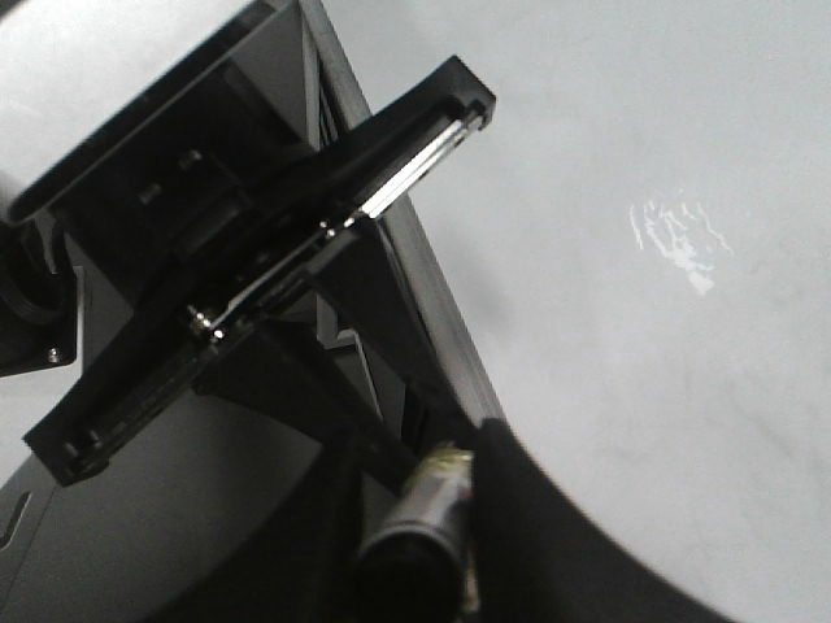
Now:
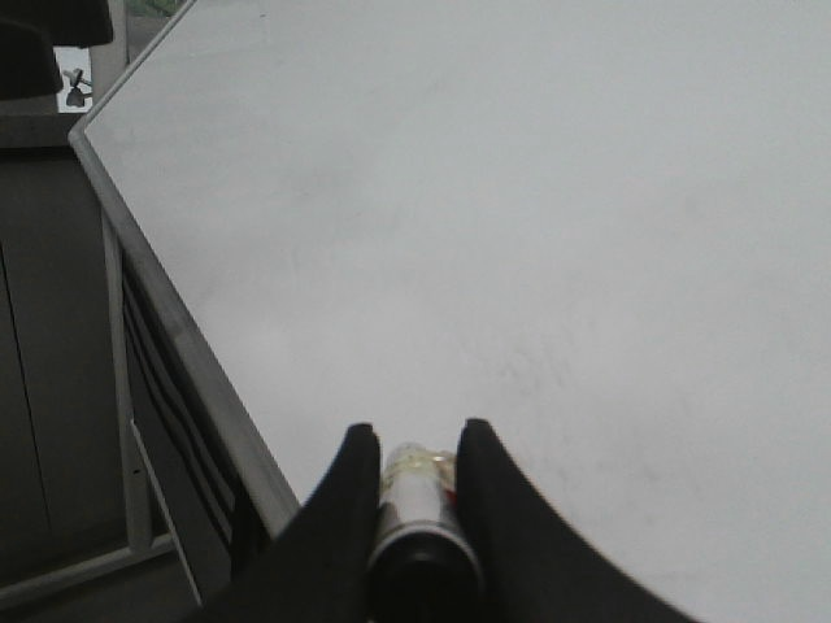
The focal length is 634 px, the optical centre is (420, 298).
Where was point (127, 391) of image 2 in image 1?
hidden
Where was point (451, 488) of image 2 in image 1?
on the gripper
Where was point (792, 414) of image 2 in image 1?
out of view
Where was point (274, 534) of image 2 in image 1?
[459, 390]
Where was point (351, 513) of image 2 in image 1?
on the gripper
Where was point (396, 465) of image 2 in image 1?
moved
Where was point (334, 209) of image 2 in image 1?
[552, 28]
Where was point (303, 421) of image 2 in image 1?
[495, 279]
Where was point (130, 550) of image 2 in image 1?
[321, 339]
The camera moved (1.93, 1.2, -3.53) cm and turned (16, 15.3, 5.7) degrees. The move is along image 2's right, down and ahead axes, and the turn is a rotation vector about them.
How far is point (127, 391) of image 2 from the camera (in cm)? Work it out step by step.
In image 1: hidden, so can't triangulate
Estimated depth ≈ 91.7 cm
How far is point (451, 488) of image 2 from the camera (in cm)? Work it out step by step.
In image 1: it moves with the camera, so can't triangulate
Estimated depth ≈ 10.6 cm
